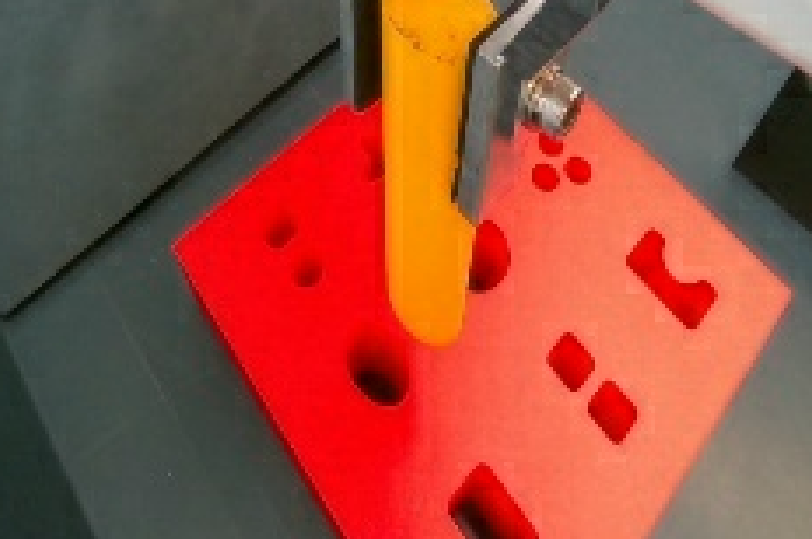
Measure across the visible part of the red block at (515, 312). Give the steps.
Actual size ≈ 22.9 cm
Edges: (322, 506), (659, 170)
Apparent size = √((659 - 322)² + (506 - 170)²) = 476 px
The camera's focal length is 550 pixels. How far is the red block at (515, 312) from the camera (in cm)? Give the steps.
Distance from the camera = focal length × actual size / apparent size = 550 × 22.9 / 476 = 26.5 cm
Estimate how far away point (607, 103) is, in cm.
40.2
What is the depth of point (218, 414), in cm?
30.3
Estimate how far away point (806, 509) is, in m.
0.288
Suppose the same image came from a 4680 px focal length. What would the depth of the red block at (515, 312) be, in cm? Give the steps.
Distance from the camera = focal length × actual size / apparent size = 4680 × 22.9 / 476 = 225.2 cm
